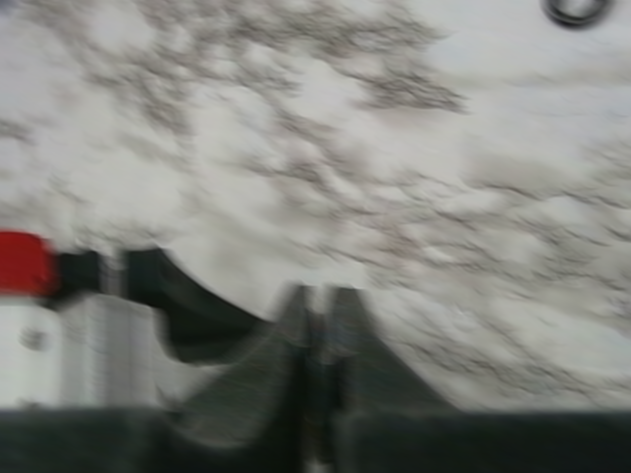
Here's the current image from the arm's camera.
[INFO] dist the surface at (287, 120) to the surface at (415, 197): 0.113 m
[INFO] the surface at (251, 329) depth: 0.290 m
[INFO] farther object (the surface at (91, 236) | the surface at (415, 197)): the surface at (91, 236)
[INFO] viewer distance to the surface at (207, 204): 0.419 m
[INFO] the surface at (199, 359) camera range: 0.277 m
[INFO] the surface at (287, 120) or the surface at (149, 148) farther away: the surface at (149, 148)
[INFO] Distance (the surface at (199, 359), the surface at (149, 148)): 0.238 m
